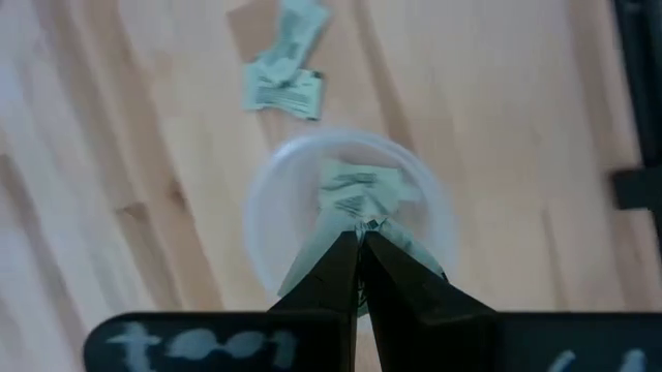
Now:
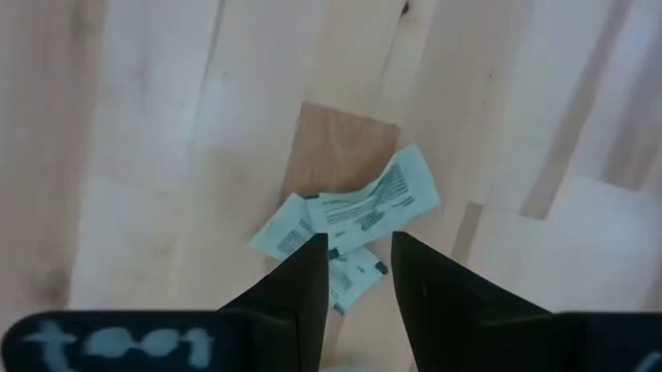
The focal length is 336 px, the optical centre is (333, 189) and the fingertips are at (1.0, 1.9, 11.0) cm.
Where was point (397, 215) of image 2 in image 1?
[305, 36]
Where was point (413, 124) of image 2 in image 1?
out of view
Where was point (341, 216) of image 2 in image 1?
[275, 57]
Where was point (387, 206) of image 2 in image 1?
[295, 35]
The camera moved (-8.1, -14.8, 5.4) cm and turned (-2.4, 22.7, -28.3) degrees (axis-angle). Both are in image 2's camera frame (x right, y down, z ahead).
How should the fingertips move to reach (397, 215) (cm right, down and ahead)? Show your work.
Match in image 1: (305, 36)
Lens distortion: small
With the camera's turn undone = (305, 36) rotated by (2.4, -22.7, 28.3) degrees = (255, -21)
Disparity in y = -21 - 215 = -236 px
Pixels from centre = -21 - 189 = -210 px
Depth = (focal length * move down - pixels from centre * move ahead) / disparity = (336 * (-14.8) - (-210) * 5.4) / (-236) = (-4972.8 - (-1134)) / (-236) = -3838.8 / (-236) = 16.3 cm
Right of the camera = (x - centre x) * depth / focal length = (397 - 333) * 16.3 / 336 = 3.1 cm
Down from the camera = (y - centre y) * depth / focal length = (215 - 189) * 16.3 / 336 = 1.3 cm
From the fingertips = (right, down, depth) - fingertips = (3.1, 1.3, 16.3) - (1.0, 1.9, 11.0) = (2.1, -0.6, 5.3) cm
If I closed now, would that point be between the fingertips? no
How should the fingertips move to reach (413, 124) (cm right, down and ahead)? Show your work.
Match in image 1: out of view, so can't triangulate
Depth by eye ≈ 15.9 cm
Right of the camera = (x - centre x) * depth / focal length = (413 - 333) * 15.9 / 336 = 3.8 cm
Down from the camera = (y - centre y) * depth / focal length = (124 - 189) * 15.9 / 336 = -3.1 cm
From the fingertips = (right, down, depth) - fingertips = (3.8, -3.1, 15.9) - (1.0, 1.9, 11.0) = (2.8, -5.0, 4.9) cm
If I closed now, would that point be between the fingertips? no
